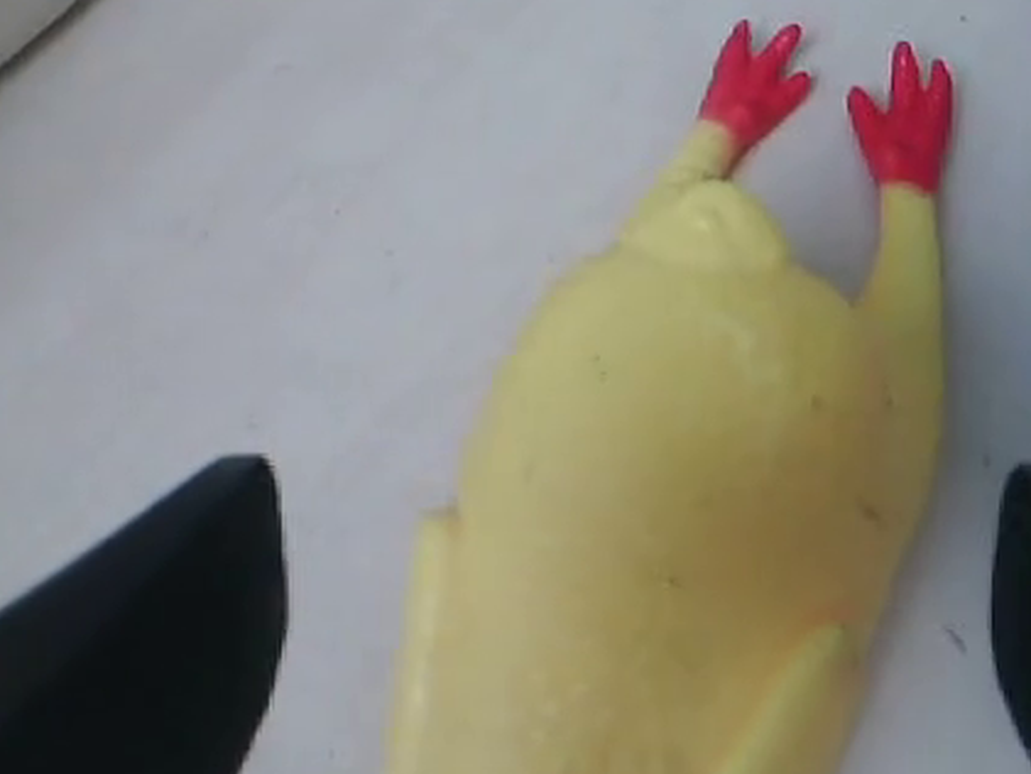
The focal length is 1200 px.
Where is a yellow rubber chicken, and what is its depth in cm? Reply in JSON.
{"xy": [664, 557], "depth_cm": 19.2}
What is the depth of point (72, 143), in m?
0.34
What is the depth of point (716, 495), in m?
0.20
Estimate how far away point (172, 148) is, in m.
0.34
